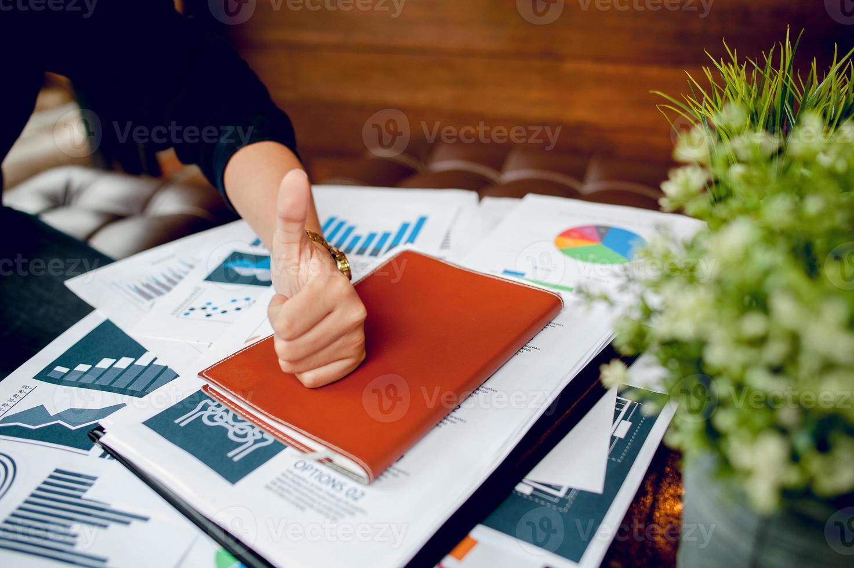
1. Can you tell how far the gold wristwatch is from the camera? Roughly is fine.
Along the camera's viewing axis, the gold wristwatch is 0.47 m out.
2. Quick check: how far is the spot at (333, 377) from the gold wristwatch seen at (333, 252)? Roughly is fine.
Straight-line distance, the spot at (333, 377) to the gold wristwatch seen at (333, 252): 0.11 m.
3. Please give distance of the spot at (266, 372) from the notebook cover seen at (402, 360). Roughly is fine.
Measured in 3D, the distance from the spot at (266, 372) to the notebook cover seen at (402, 360) is 0.07 m.
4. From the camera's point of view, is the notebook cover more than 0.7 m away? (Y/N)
N
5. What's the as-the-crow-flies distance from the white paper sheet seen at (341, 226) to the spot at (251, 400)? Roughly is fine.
The white paper sheet seen at (341, 226) and the spot at (251, 400) are 0.25 m apart.
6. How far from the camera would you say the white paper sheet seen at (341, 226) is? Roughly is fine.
From the lens, the white paper sheet seen at (341, 226) is about 0.59 m away.
